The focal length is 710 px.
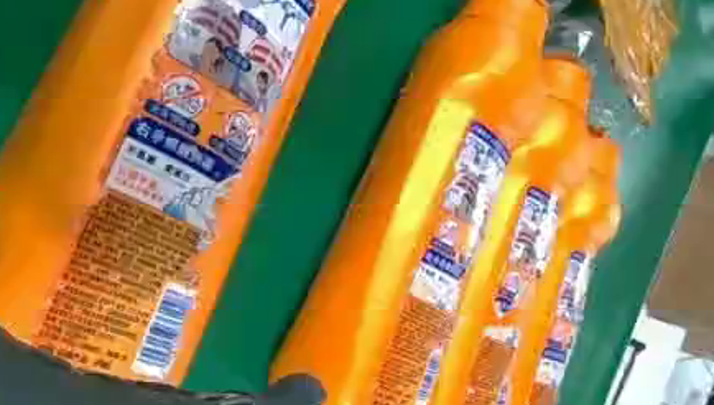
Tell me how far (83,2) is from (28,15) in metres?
0.018

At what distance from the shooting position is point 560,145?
17.38 inches

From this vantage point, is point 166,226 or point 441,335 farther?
point 441,335

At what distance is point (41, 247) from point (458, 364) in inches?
10.04

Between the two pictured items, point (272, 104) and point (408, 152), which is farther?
point (408, 152)

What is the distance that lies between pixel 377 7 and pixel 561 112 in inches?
5.48

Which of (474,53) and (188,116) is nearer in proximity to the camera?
(188,116)

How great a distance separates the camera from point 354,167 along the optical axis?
1.304ft

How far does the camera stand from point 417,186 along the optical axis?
365 millimetres

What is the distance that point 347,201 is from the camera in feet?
1.315

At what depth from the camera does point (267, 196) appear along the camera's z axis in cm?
35.5

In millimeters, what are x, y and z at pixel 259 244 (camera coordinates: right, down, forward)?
(-48, 21, 358)

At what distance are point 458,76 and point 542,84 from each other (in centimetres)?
6.8

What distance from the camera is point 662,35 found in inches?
25.51

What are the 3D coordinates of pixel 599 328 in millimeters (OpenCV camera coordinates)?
(256, 132, 723)

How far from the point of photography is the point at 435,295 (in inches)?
14.34

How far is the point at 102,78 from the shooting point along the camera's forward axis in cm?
23.5

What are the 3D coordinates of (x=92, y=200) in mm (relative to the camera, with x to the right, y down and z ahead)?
(-81, 0, 229)

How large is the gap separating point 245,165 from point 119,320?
7.0 cm

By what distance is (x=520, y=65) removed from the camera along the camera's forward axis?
39.3cm

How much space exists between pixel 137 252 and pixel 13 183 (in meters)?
0.042
